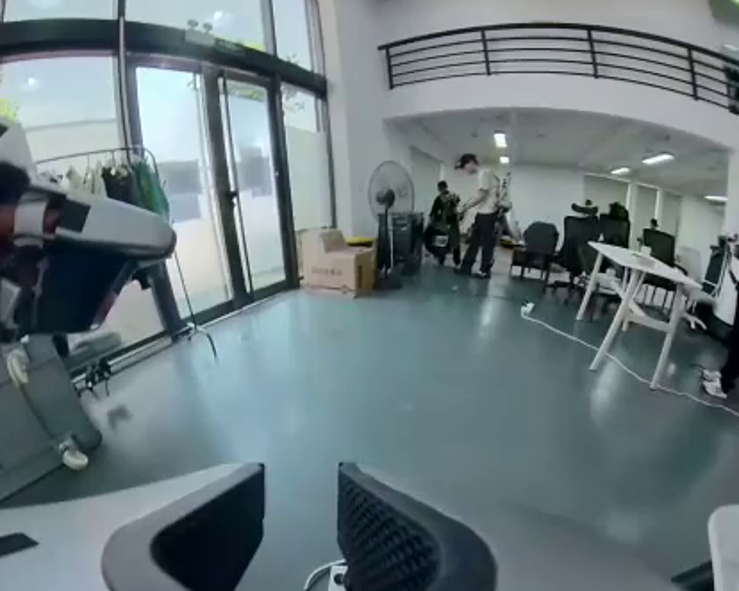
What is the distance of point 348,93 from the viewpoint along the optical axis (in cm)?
323.7

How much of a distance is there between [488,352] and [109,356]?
2.807 metres

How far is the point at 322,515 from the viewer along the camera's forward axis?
0.720 metres

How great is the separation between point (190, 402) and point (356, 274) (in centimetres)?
202.5

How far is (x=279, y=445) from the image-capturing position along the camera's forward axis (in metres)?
0.997

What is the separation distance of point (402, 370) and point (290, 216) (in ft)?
7.227

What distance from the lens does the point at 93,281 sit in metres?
0.113

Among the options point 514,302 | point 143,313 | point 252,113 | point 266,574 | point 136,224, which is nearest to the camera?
point 136,224

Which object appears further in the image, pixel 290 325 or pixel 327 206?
pixel 327 206

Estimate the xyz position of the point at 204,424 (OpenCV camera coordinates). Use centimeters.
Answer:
(-78.7, 62.3, 105.2)

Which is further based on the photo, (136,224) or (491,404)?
(491,404)

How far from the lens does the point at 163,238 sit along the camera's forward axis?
0.140 m

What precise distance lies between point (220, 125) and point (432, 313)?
2587mm

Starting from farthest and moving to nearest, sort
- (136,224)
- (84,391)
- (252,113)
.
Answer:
(252,113), (84,391), (136,224)

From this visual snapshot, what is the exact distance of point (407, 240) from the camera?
3.682 m

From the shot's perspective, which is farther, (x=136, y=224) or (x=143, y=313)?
(x=143, y=313)

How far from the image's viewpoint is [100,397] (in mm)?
1086

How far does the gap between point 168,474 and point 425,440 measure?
3.656 ft

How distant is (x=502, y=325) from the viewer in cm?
230.2

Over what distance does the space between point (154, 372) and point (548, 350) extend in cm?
284.1

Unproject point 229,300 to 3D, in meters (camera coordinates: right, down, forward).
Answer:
(-1.353, 0.027, 2.395)

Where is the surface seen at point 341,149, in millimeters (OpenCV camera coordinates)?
(-296, -1930, 3407)

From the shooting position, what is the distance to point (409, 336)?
2058 millimetres
